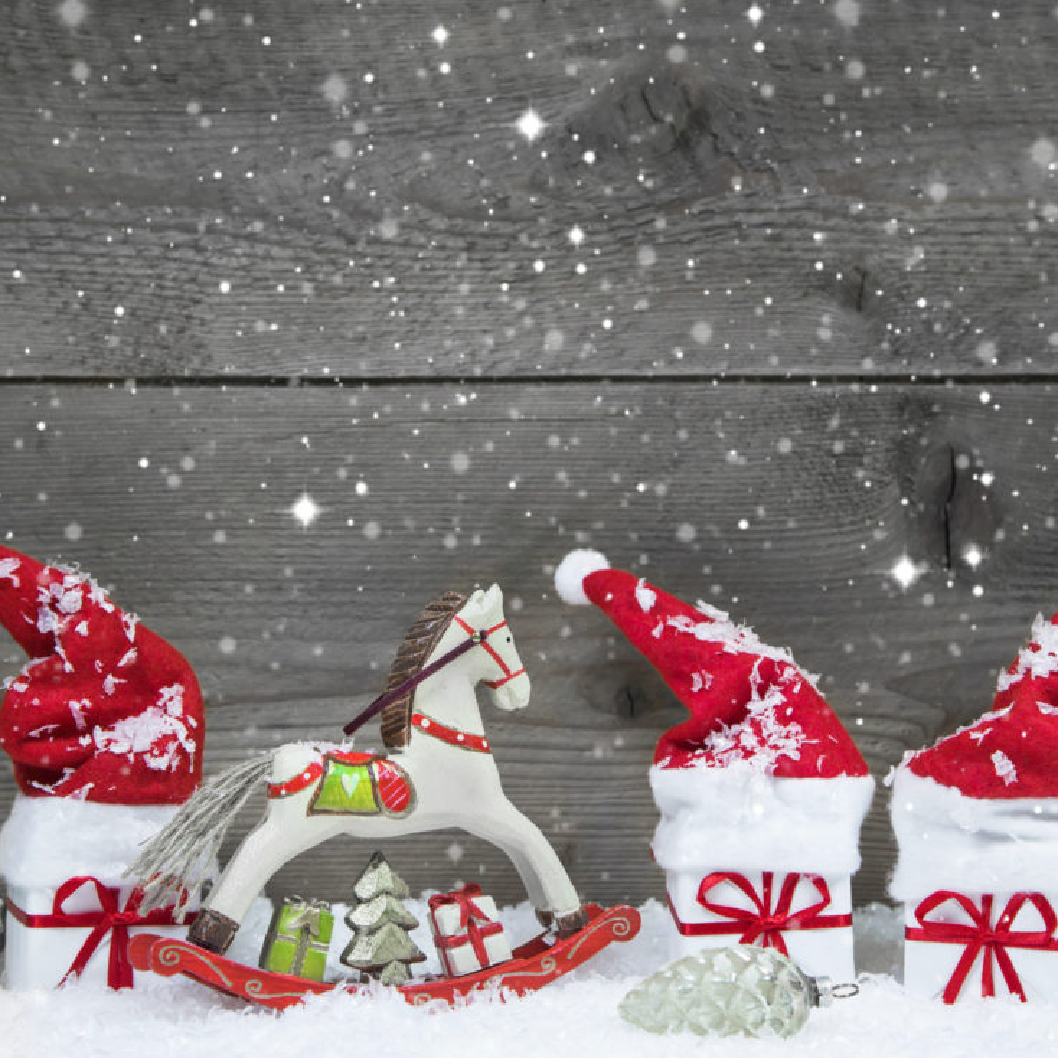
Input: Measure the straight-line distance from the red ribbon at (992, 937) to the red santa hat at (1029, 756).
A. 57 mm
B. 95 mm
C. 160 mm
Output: A. 57 mm
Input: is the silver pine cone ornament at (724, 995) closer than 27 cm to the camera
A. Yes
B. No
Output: B. No
